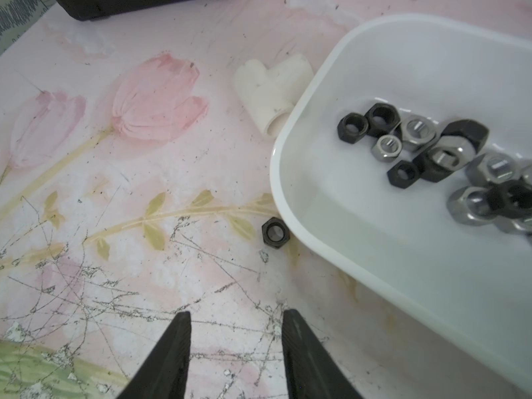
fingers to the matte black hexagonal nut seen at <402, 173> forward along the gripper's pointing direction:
0.108 meters
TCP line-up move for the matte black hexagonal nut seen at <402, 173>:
right by 0.135 meters, up by 0.022 meters
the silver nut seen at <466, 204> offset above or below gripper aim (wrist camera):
up by 0.009 meters
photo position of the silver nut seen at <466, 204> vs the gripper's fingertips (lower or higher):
higher
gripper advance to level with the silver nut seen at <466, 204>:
0.084 meters
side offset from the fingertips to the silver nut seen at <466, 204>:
right by 0.171 meters
